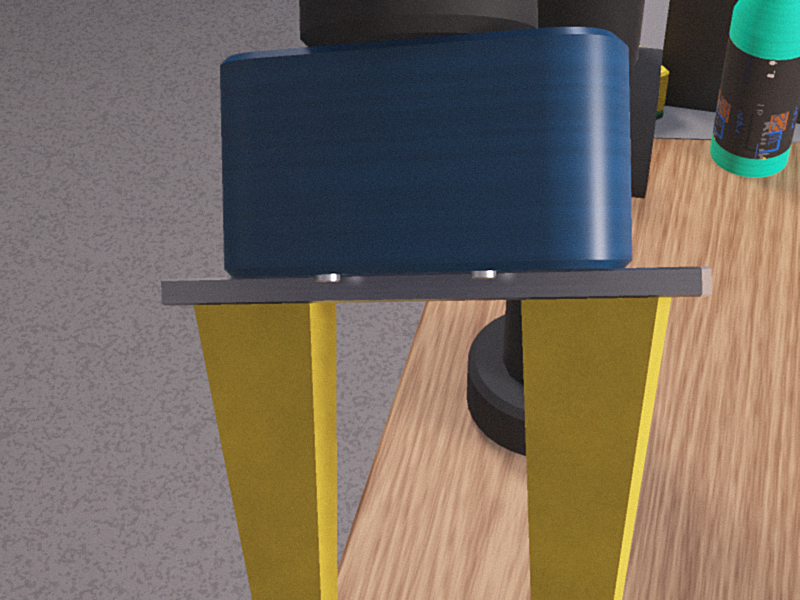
I want to know how far pixel [46, 551] is from pixel [385, 89]. I need it in inches.
52.3
If you measured straight from pixel [175, 158] to pixel [636, 537] with a ruler, what would you get, in inches?
54.6
Where along the depth axis is pixel [385, 89], counting from the camera, in inches?
11.7
how far apart pixel [495, 509] and pixel [197, 135]
I need it in inches.
54.7
Of the two, pixel [474, 90] and pixel [636, 537], which one is farther back?
pixel [636, 537]
How much farther than pixel [495, 509] is pixel [46, 551] from the camera, in inches?
30.6
Guess how far pixel [175, 158] is from the lens. I need it in inches.
79.7
Camera distance of pixel [197, 135], in inches?
81.2
